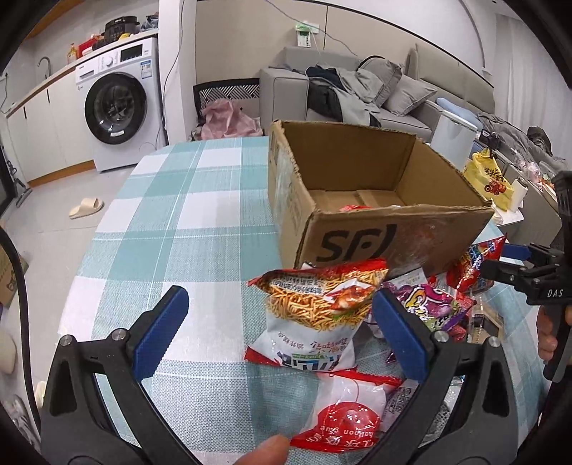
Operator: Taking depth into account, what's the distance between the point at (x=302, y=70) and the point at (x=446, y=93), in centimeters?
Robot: roughly 193.4 centimeters
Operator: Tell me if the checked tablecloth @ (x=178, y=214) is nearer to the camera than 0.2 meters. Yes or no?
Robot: No
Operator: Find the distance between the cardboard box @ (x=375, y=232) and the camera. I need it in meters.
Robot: 0.169 meters.
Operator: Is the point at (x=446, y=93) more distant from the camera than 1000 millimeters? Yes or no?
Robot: Yes
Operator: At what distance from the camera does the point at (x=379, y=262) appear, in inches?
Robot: 6.5 inches, roughly.
